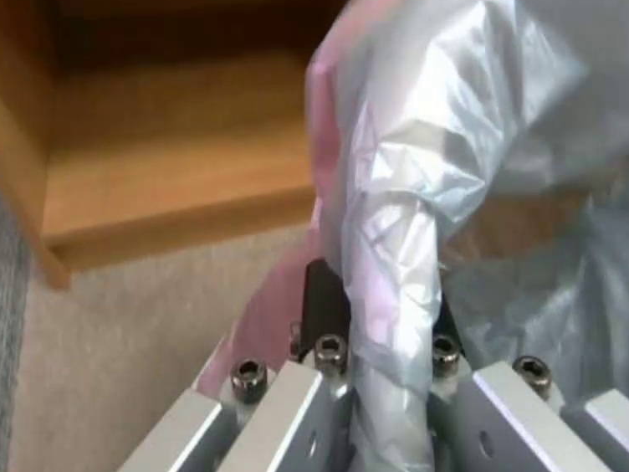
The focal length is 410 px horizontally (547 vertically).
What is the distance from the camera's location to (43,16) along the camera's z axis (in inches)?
19.71

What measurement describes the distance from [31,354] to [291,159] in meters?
0.314

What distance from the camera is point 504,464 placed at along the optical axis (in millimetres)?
77

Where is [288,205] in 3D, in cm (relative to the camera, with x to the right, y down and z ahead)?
(-3.0, -2.7, 49.1)

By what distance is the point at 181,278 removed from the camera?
476mm

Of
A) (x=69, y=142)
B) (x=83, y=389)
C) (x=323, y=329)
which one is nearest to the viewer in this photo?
(x=323, y=329)

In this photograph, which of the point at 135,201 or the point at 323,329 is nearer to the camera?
the point at 323,329

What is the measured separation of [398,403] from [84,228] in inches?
16.32

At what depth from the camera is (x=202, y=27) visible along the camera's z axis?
1.954ft

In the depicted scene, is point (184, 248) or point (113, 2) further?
point (113, 2)

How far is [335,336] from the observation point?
10.6 centimetres

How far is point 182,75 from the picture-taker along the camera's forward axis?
1.778 ft

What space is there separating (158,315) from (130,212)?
8.9 centimetres

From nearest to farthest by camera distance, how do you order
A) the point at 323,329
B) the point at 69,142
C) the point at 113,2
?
1. the point at 323,329
2. the point at 69,142
3. the point at 113,2

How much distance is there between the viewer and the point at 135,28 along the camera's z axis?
579mm

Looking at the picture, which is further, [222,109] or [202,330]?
[222,109]

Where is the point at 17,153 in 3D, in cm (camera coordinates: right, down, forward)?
(-27.1, -5.6, 38.1)

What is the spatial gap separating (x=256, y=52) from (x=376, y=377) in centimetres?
54.5

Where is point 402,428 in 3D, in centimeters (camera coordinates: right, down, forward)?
(1.9, 3.2, 8.9)

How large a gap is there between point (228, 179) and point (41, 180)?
187 millimetres

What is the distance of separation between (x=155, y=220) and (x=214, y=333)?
110 mm

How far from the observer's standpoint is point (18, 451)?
1.251ft

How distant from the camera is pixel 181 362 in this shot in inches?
17.02
